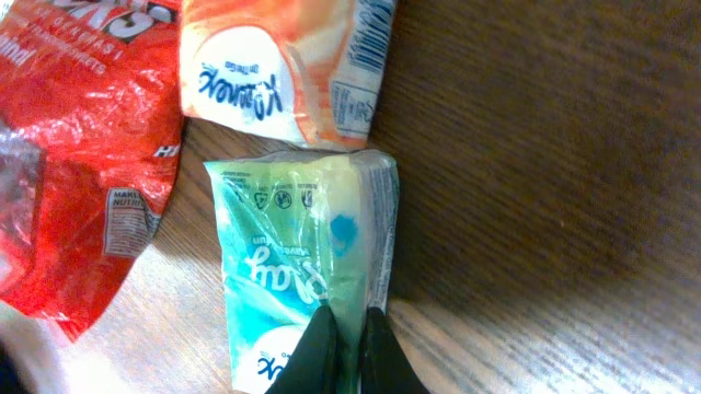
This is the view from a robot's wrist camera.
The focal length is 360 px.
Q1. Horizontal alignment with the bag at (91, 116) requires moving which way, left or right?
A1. Left

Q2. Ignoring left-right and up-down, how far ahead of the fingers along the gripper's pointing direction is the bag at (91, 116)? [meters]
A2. 0.042 m

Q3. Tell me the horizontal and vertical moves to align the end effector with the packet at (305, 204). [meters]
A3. Left 0.010 m, up 0.035 m

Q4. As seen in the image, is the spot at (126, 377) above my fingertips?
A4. No

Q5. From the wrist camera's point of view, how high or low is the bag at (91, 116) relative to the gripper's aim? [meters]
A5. Up 0.047 m

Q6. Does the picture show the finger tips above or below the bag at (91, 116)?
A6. Below

